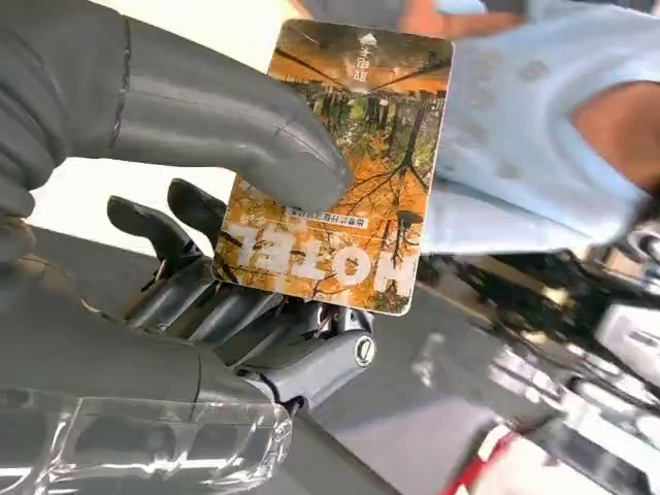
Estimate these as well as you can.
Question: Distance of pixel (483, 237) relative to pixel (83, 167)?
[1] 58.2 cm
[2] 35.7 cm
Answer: 1

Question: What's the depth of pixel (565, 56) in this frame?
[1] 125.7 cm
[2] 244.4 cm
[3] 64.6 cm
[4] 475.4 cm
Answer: 3

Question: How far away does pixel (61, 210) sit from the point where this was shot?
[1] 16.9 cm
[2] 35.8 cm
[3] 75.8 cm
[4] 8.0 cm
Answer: 2

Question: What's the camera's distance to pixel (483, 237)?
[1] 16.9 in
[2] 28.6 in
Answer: 2

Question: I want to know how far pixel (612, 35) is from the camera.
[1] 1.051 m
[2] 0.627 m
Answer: 2

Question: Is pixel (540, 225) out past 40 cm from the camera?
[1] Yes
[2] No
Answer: 1

